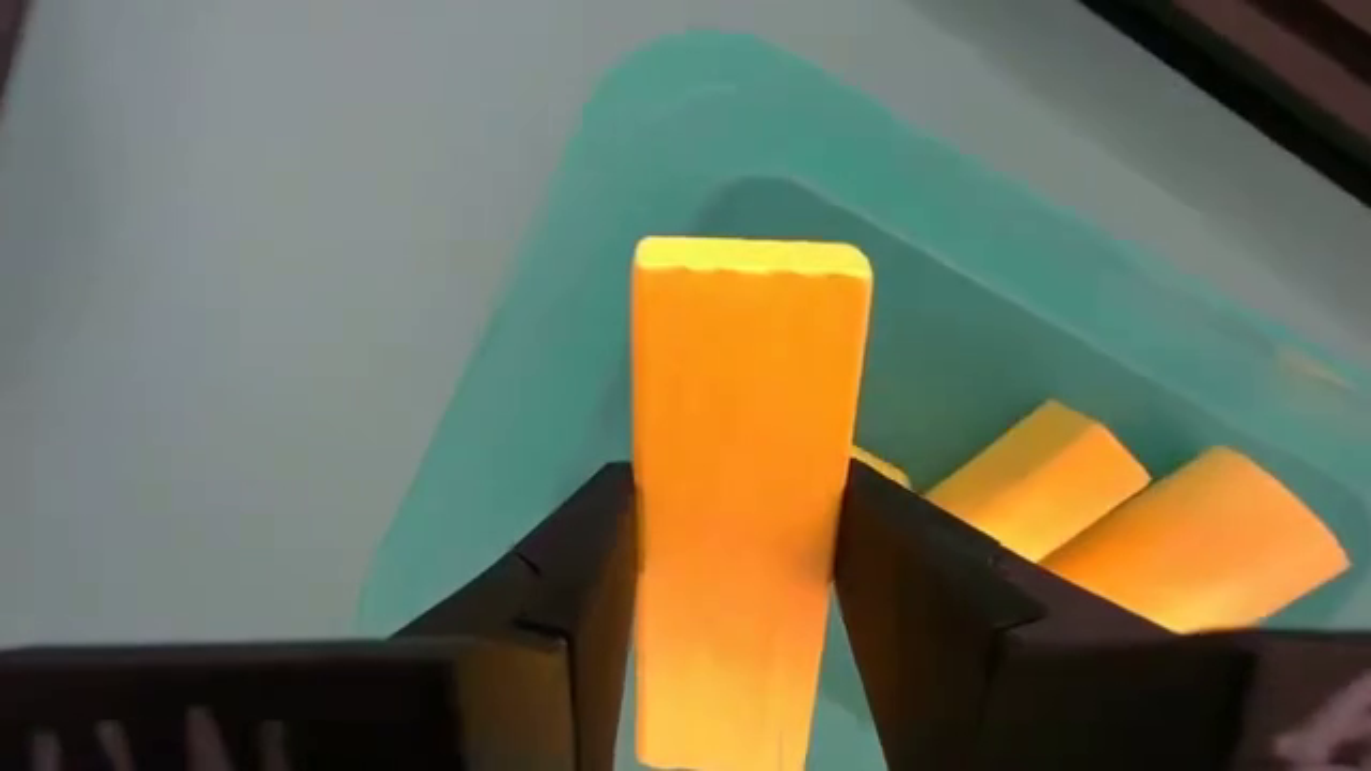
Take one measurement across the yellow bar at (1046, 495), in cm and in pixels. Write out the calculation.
Actual size ≈ 2.4 cm
Edge pixels: (1001, 438), (1076, 534)
Apparent size = √((1076 − 1001)² + (534 − 438)²) = 122 px
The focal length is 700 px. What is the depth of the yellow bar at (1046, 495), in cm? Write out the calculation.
Distance from the camera = focal length × actual size ÷ apparent size = 700 × 2.4 ÷ 122 = 13.8 cm
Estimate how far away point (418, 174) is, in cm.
18.5
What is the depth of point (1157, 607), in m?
0.135
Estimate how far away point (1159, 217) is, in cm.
15.1
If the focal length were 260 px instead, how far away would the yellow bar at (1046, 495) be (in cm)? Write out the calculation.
Distance from the camera = focal length × actual size ÷ apparent size = 260 × 2.4 ÷ 122 = 5.1 cm
